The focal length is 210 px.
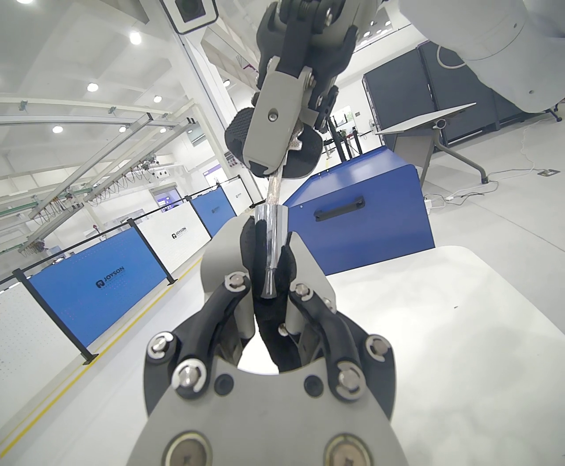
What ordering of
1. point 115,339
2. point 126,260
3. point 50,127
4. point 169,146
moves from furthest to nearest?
point 169,146 > point 50,127 > point 126,260 > point 115,339

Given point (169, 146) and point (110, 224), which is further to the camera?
point (169, 146)

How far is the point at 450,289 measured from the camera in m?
0.395

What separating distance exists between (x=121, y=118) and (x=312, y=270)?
612.0 centimetres

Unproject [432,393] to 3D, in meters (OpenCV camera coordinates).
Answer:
(0.215, 0.207, 0.260)

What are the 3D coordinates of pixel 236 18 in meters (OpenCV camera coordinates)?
(-0.757, -4.896, 4.411)

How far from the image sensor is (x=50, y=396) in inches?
73.80

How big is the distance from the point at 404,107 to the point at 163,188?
5.917 meters

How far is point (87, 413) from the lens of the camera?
1.434 metres

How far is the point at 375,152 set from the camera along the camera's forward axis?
3.340 feet

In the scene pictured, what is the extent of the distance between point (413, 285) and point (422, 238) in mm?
176

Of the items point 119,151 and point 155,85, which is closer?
point 155,85

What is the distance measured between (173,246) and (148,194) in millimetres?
2878

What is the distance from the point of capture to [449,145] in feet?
11.301

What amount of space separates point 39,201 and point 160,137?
310.4cm

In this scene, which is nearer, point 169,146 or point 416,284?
point 416,284

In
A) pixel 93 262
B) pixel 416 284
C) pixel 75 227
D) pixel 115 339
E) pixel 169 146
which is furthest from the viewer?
pixel 169 146

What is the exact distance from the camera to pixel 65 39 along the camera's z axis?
2.811 meters

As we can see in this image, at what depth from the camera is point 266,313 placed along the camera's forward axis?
10.7 centimetres

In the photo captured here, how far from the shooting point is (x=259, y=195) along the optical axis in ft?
22.174

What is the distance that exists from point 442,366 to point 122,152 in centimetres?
695.4

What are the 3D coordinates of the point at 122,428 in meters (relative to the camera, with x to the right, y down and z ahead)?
(-0.905, 1.174, 1.184)

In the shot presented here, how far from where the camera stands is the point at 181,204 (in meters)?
4.212
